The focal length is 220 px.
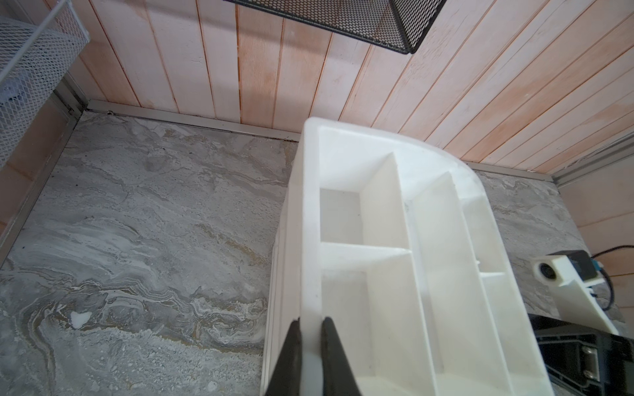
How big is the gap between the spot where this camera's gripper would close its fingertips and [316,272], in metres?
0.022

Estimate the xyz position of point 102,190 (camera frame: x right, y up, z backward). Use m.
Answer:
(-0.313, 0.018, -0.333)

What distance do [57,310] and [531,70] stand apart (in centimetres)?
77.7

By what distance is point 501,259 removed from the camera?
0.170 m

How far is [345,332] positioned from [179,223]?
291 millimetres

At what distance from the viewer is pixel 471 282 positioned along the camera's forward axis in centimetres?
15.7

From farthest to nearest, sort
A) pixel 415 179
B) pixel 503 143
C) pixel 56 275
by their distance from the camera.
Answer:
pixel 503 143 → pixel 56 275 → pixel 415 179

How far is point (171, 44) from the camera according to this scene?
1.100 feet

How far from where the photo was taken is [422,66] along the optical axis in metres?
0.376

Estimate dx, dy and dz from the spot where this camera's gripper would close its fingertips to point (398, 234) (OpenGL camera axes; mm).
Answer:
(61, 29, -60)

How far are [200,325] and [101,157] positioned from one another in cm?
29.2

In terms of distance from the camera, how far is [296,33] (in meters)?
0.330

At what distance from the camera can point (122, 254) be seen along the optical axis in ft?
1.002

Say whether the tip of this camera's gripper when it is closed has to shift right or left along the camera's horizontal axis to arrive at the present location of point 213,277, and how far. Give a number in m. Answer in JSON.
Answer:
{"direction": "left", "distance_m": 0.141}

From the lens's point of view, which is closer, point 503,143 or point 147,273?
point 147,273

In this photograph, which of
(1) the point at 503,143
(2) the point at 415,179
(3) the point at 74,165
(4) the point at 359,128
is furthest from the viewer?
(1) the point at 503,143

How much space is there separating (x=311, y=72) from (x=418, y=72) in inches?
7.33

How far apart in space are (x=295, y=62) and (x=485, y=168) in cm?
54.4

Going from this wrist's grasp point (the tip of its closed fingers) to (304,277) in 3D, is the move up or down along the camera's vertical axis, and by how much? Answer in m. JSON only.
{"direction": "up", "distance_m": 0.021}

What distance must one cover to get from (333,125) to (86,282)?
361 millimetres

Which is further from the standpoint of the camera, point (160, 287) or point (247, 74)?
point (247, 74)

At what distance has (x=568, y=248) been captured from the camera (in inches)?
20.37

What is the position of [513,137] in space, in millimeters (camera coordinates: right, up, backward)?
(471, 143, -517)

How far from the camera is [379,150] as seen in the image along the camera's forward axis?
6.52 inches

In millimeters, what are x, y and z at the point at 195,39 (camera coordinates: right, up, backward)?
(-172, 228, -332)

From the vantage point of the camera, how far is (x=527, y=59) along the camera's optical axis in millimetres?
372
